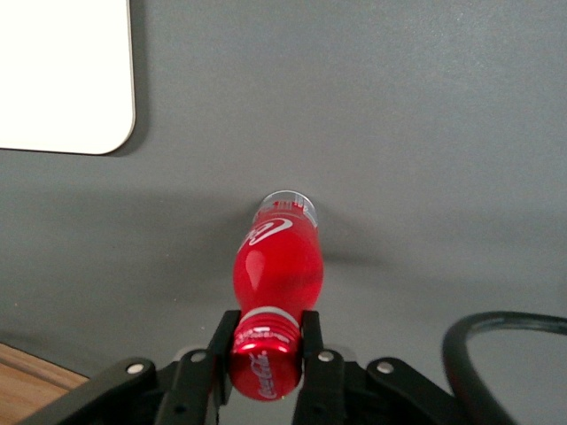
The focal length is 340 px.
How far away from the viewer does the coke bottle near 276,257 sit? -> The coke bottle near 276,257 sits about 17.8 cm away.
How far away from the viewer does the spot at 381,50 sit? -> The spot at 381,50 sits about 26.1 cm away.
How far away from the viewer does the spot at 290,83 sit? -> The spot at 290,83 sits about 26.9 cm away.
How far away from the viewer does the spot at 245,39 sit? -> The spot at 245,39 sits about 26.2 cm away.
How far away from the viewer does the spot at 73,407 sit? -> The spot at 73,407 sits about 8.6 cm away.
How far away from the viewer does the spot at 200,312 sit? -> The spot at 200,312 sits about 32.0 cm away.
